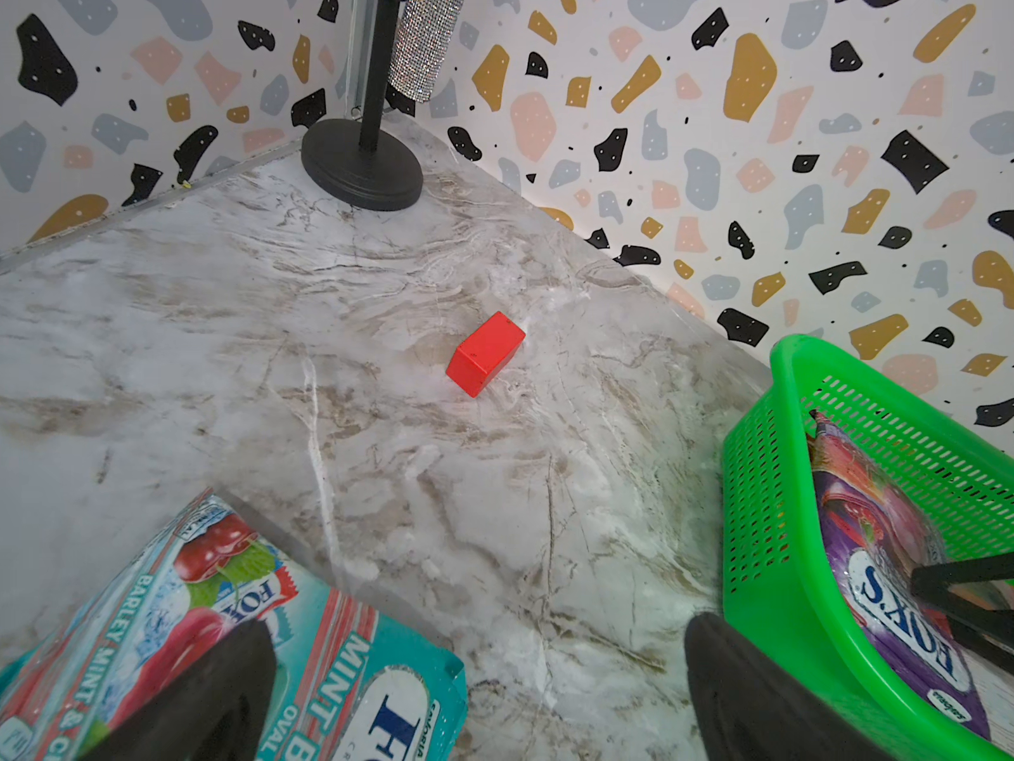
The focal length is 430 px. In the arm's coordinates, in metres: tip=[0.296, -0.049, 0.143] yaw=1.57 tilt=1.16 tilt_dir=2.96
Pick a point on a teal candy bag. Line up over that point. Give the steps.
Teal candy bag: pixel (339, 664)
Going straight down, the gripper lands at: (378, 686)
Error right in the image: about -0.016 m
Error up in the image: about 0.007 m
Image right, in the arm's axes = (cos(yaw), sin(yaw)) = (cos(1.57), sin(1.57)) = (0.001, 1.000)
Image up, in the arm's axes = (-sin(yaw), cos(yaw)) = (-1.000, 0.001)
Move = error right * image right + error up * image up = -0.016 * (0.001, 1.000) + 0.007 * (-1.000, 0.001) = (-0.007, -0.016) m
Goal = tip + move = (0.296, -0.049) + (-0.007, -0.016) = (0.289, -0.065) m
Length of the move = sqrt((-0.007)^2 + (-0.016)^2) = 0.017 m
Lined up already (within 0.02 m)? 0.017 < 0.02, so yes
